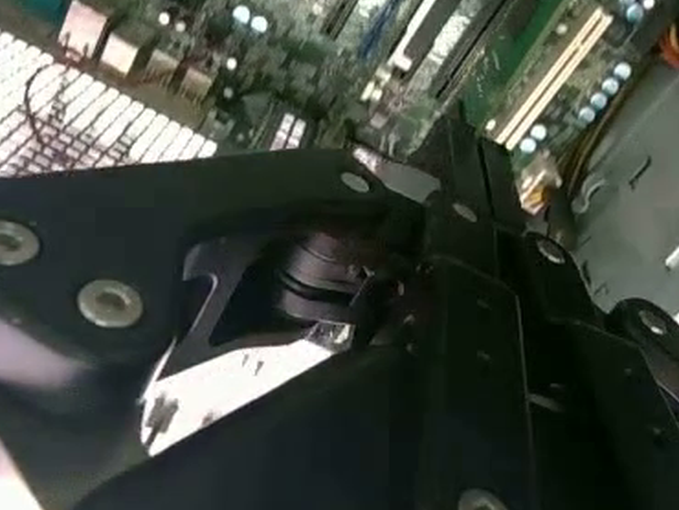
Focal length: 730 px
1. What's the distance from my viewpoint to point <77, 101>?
Maybe 32.2 centimeters.
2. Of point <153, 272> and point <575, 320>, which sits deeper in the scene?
Point <575, 320> lies farther out.
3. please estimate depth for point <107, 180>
Depth: 9.1 centimeters.
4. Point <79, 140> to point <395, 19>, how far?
Around 14.8 centimeters, point to point.
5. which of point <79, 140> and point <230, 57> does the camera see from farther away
I think point <230, 57>.
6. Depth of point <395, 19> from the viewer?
Roughly 33.3 centimeters from the viewpoint.
